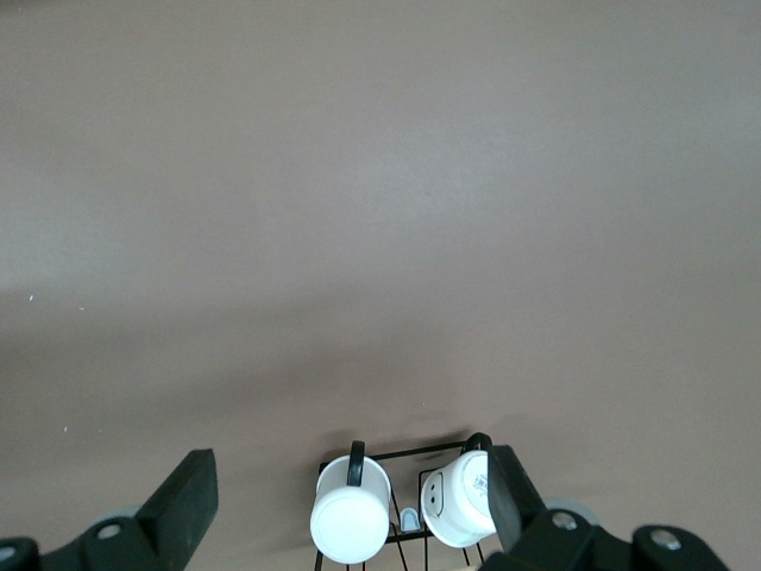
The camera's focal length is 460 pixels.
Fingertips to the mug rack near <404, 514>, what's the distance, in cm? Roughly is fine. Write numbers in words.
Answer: Forty-one centimetres.
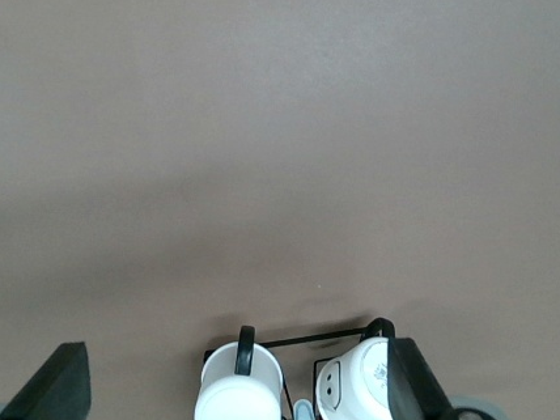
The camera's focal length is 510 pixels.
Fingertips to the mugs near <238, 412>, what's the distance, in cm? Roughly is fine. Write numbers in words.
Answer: Thirty-eight centimetres.
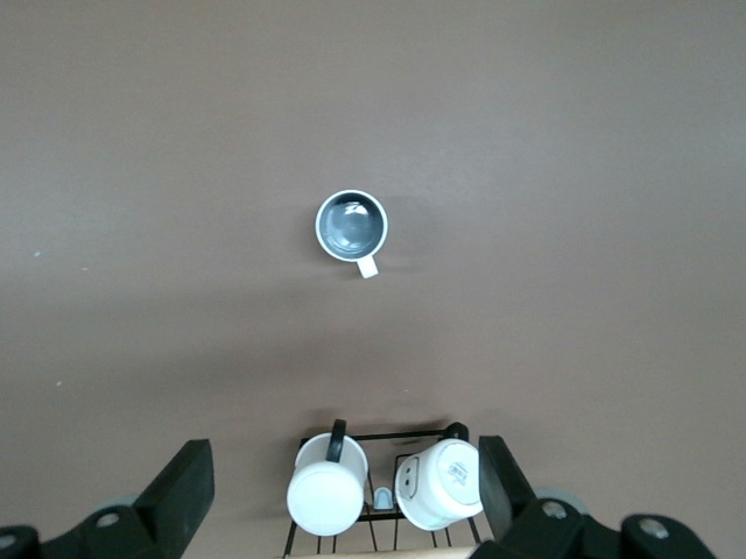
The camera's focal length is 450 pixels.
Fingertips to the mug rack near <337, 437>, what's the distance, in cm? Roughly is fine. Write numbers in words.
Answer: Forty centimetres.
